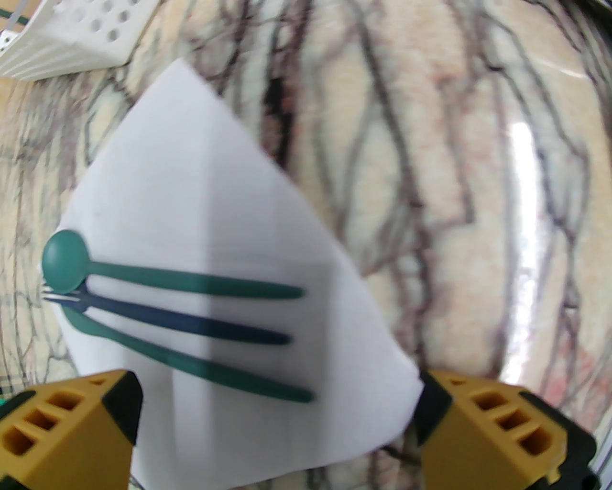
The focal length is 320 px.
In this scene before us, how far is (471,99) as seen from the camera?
89mm

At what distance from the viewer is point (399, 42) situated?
0.100 meters

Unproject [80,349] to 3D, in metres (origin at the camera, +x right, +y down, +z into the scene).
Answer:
(-0.135, 0.078, 0.176)

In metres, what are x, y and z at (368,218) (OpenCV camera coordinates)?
(0.030, -0.006, 0.104)

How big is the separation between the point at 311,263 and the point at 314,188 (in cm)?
2.7

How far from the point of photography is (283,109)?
12.0cm

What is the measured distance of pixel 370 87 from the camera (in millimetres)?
105

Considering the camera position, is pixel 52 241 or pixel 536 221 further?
pixel 52 241

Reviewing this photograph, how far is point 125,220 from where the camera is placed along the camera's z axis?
0.503 feet

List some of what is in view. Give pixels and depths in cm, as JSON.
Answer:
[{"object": "spoon", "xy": [65, 261], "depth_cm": 15.9}, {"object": "napkin", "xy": [192, 191], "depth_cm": 13.4}]

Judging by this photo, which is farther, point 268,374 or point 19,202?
point 19,202

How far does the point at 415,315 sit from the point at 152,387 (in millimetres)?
131

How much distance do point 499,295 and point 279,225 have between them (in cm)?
8.2

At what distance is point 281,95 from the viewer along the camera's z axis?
121mm

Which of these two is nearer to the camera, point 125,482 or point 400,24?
point 125,482

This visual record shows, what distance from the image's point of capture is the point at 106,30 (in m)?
0.139

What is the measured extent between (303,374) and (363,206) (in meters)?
0.064

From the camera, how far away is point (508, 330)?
0.081 metres
